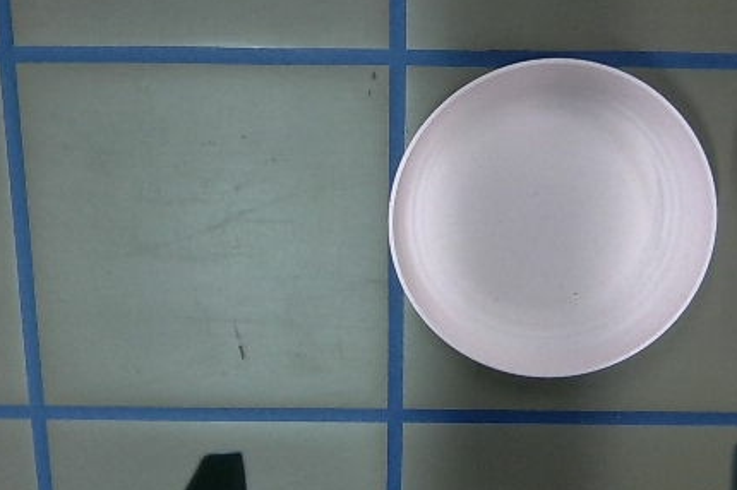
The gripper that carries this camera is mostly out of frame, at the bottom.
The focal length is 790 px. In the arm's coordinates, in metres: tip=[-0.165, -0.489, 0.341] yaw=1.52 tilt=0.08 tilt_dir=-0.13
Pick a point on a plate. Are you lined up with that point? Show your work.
Plate: at (556, 199)
Spot straight below the gripper: (444, 174)
Error right in the picture ≈ 0.071 m
Error up in the picture ≈ -0.017 m
Picture right, in the arm's axes = (cos(yaw), sin(yaw)) = (cos(1.52), sin(1.52)) = (0.051, 0.999)
Picture up, in the arm's axes = (-sin(yaw), cos(yaw)) = (-0.999, 0.051)
Move = error right × picture right + error up × picture up = 0.071 × (0.051, 0.999) + (-0.017) × (-0.999, 0.051) = (0.021, 0.070) m
New position = tip + move = (-0.165, -0.489) + (0.021, 0.070) = (-0.144, -0.419) m
Length of the move = √(0.021² + 0.070²) = 0.073 m
Lined up (within 0.02 m)? 0.073 ≥ 0.02, so no
